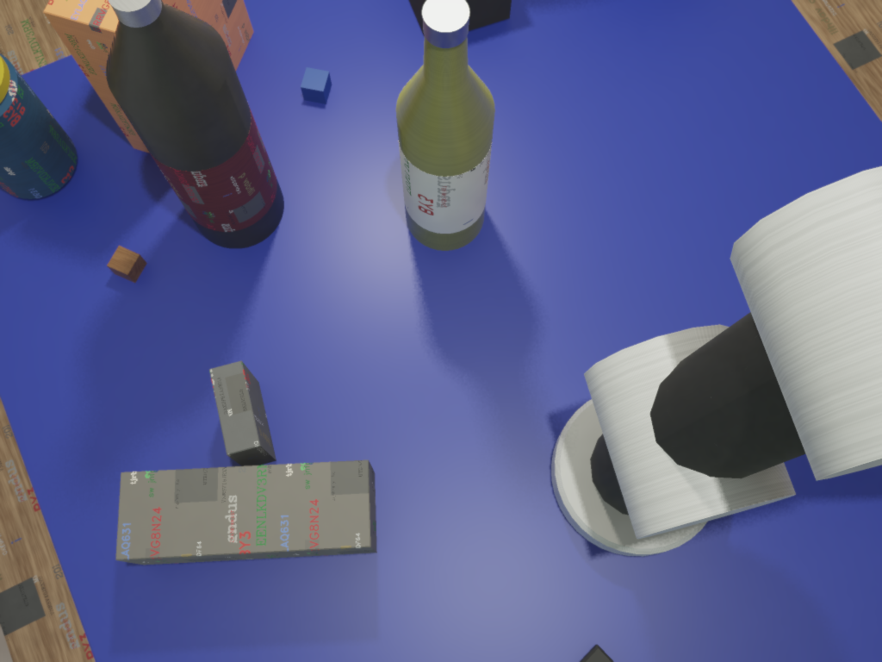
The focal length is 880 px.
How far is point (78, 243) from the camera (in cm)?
84.4
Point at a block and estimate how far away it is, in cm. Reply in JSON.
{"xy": [316, 85], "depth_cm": 87.0}
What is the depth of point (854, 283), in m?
0.372
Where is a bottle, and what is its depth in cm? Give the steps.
Position in the image: (194, 121)
Edge pixels: (140, 138), (245, 98)
Span in pixels = sqrt((245 - 140)**2 + (138 - 98)**2) = 112 px
Physical span ~ 8.4 cm
Depth = focal length * physical span / span in pixels = 880 * 8.4 / 112 = 66.0 cm
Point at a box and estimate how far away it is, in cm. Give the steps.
Position in the image: (246, 513)
Edge pixels: (118, 519), (375, 506)
Span in pixels = sqrt((375 - 118)**2 + (519 - 506)**2) = 257 px
Physical span ~ 20.3 cm
Depth = focal length * physical span / span in pixels = 880 * 20.3 / 257 = 69.5 cm
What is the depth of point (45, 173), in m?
0.825
